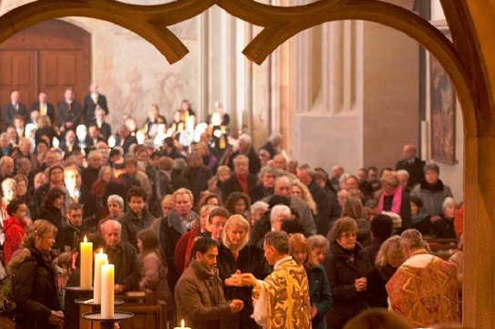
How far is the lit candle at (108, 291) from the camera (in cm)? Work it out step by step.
Edge pixels: (107, 263), (107, 319)
Physical span ≈ 19.8 cm
Apparent span = 319 - 263 = 56 px
Focal length ≈ 1920 px
Depth = focal length × physical span / apparent span = 1920 × 19.8 / 56 = 678.9 cm
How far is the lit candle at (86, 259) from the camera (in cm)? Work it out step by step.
Edge pixels: (85, 236), (85, 289)
Physical span ≈ 21.3 cm
Apparent span = 289 - 236 = 53 px
Depth = focal length × physical span / apparent span = 1920 × 21.3 / 53 = 771.6 cm
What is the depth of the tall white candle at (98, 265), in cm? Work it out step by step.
Edge pixels: (101, 248), (99, 303)
Physical span ≈ 20.6 cm
Apparent span = √((101 - 99)² + (303 - 248)²) = 55 px
Depth = focal length × physical span / apparent span = 1920 × 20.6 / 55 = 719.1 cm
